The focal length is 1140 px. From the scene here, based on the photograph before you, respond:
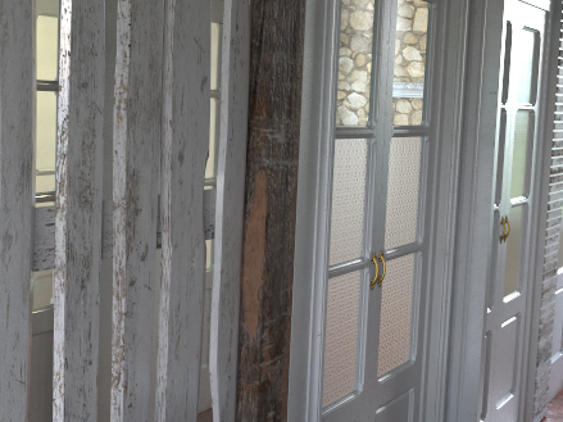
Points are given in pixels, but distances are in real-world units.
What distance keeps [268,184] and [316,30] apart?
18.0 inches

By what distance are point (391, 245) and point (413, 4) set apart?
2.65 ft

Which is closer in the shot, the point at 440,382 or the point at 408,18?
the point at 408,18

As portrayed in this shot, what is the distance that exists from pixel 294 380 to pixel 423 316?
3.91 ft

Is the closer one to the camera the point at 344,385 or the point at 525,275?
the point at 344,385

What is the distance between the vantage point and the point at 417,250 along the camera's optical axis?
402cm

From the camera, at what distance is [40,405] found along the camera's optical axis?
463 cm

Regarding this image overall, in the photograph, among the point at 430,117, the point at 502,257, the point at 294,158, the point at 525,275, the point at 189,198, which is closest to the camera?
the point at 189,198

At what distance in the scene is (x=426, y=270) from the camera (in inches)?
161

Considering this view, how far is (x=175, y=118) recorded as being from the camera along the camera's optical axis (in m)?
2.47

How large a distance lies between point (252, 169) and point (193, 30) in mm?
436

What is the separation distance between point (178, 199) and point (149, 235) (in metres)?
0.13

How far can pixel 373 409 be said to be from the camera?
12.2ft

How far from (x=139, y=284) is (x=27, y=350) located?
0.37 meters

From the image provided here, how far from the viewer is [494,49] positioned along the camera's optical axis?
163 inches

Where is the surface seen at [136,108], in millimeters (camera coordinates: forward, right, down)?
(2335, -293, -208)

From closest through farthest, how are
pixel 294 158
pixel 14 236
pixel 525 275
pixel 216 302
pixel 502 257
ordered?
pixel 14 236
pixel 216 302
pixel 294 158
pixel 502 257
pixel 525 275

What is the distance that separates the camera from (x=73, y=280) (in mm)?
2193

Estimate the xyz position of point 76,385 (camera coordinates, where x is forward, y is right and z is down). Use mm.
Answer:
(2226, -398, 340)

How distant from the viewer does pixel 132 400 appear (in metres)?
2.41

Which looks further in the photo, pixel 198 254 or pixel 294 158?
pixel 294 158

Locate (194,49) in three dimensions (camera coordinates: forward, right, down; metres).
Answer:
(2.52, -0.19, -0.35)

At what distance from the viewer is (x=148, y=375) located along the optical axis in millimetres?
2456
